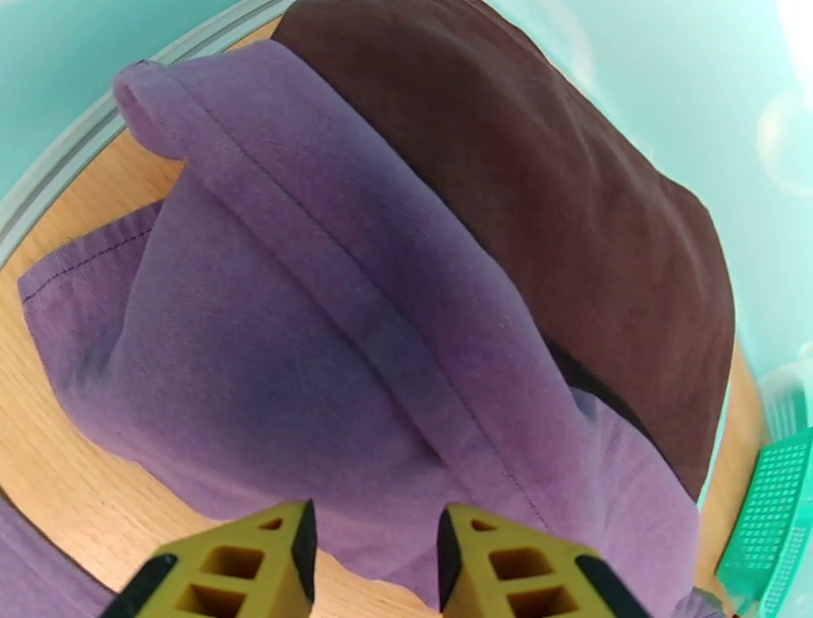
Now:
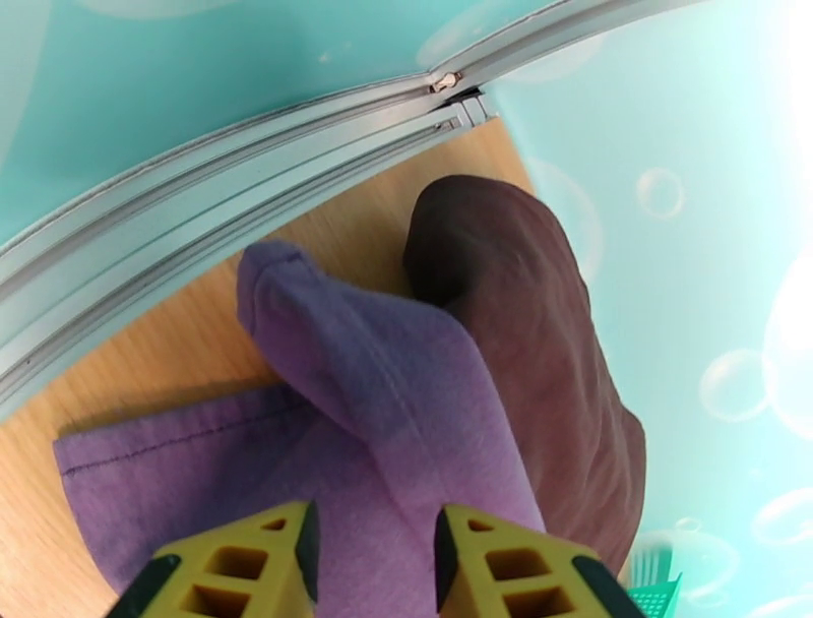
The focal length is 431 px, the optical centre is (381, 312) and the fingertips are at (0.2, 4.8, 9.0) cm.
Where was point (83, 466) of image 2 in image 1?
[36, 291]
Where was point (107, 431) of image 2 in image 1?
[49, 255]
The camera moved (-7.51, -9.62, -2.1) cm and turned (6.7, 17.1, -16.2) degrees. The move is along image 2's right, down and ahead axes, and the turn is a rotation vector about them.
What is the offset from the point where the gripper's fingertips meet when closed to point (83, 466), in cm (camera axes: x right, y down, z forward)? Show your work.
Match in image 1: (36, 291)
Lens distortion: too large to triangulate
Depth ≈ 11.4 cm
Right of the camera ≈ -10.5 cm
Down from the camera ≈ 5.4 cm
From the fingertips = (right, down, depth) − fingertips = (-10.5, 5.4, 11.4) − (0.2, 4.8, 9.0) = (-10.7, 0.6, 2.4) cm
If I closed now, would that point be between the fingertips? no
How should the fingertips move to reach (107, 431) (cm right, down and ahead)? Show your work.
Match in image 1: (49, 255)
Lens distortion: too large to triangulate
Depth ≈ 12.0 cm
Right of the camera ≈ -9.5 cm
Down from the camera ≈ 4.1 cm
From the fingertips = (right, down, depth) − fingertips = (-9.5, 4.1, 12.0) − (0.2, 4.8, 9.0) = (-9.7, -0.7, 3.0) cm
If I closed now, would that point be between the fingertips? no
